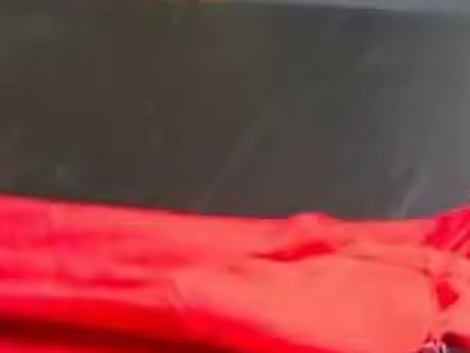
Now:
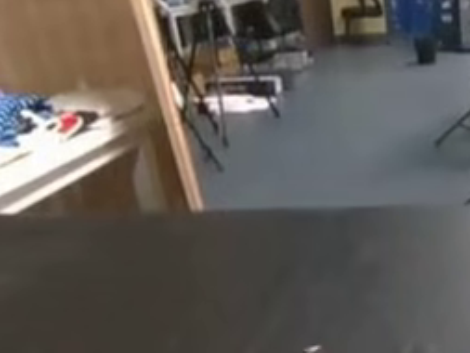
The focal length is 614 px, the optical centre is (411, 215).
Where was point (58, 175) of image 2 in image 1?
out of view
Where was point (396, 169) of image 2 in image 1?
out of view
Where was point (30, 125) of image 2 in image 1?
out of view
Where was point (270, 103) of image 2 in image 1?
out of view
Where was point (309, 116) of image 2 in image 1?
out of view
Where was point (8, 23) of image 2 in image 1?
out of view
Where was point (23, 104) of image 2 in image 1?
out of view
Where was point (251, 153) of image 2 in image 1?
out of view
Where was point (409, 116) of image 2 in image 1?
out of view
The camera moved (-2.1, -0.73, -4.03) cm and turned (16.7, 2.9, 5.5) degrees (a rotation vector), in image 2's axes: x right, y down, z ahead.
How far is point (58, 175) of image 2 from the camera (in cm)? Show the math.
Match in image 1: out of view, so can't triangulate
Depth by eye ≈ 101.0 cm
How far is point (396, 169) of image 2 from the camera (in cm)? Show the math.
Match in image 1: out of view, so can't triangulate
Depth by eye ≈ 317.9 cm
